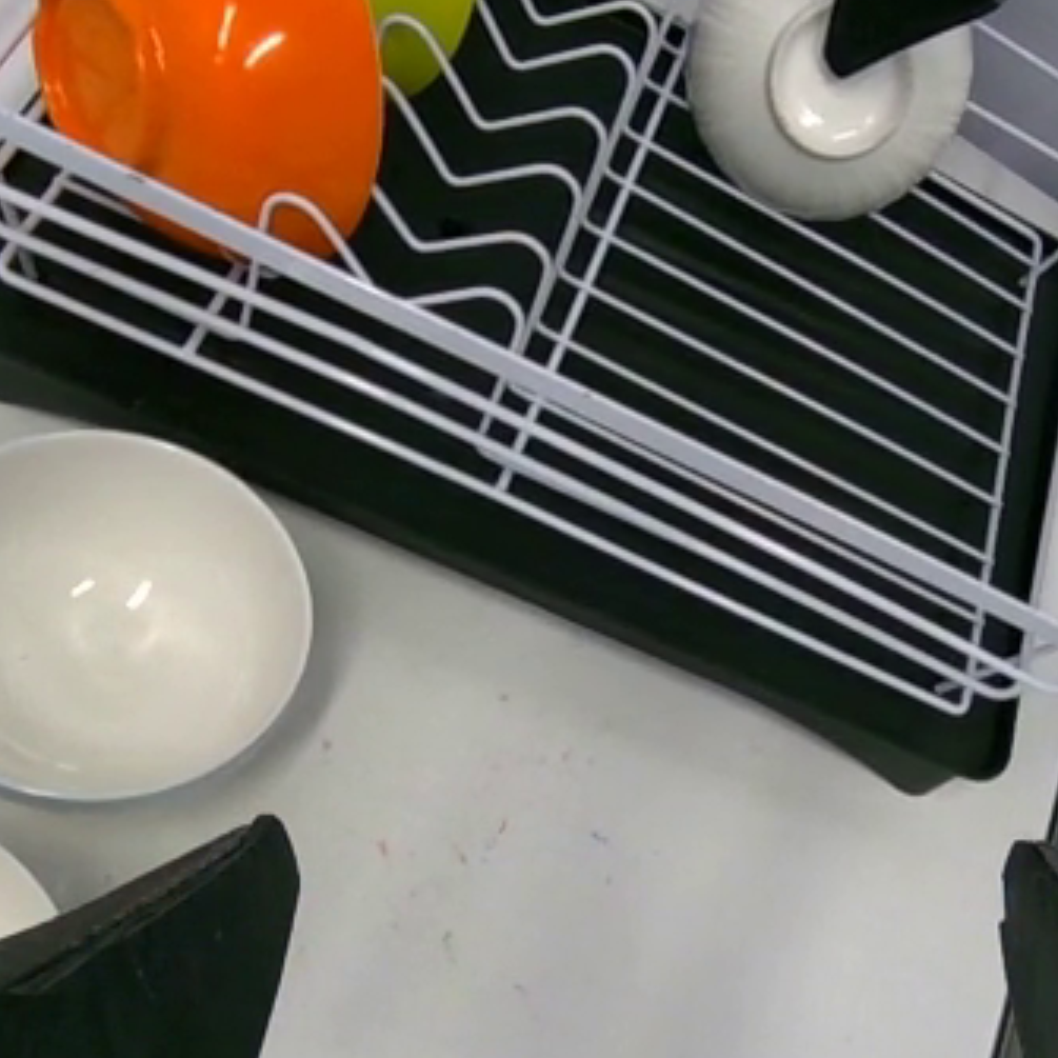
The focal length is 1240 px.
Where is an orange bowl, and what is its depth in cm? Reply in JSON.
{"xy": [216, 67], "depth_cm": 33.3}
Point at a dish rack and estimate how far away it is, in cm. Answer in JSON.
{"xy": [813, 424], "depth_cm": 49.2}
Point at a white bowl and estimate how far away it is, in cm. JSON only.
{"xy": [90, 604], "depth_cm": 39.0}
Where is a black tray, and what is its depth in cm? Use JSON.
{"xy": [14, 345], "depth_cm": 39.0}
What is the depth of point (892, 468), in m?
0.502
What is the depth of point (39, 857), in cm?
38.3
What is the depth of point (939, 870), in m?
0.509
